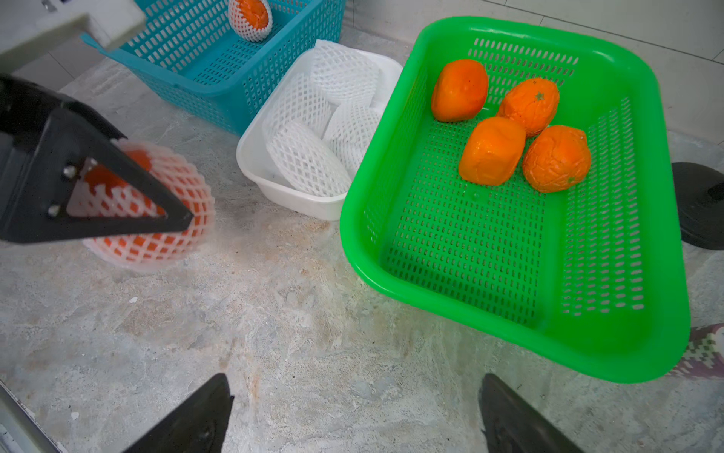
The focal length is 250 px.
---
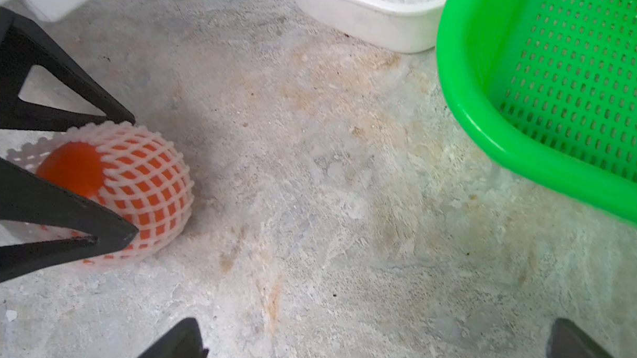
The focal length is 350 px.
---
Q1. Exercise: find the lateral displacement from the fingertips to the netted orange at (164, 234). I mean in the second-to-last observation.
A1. left by 0.137 m

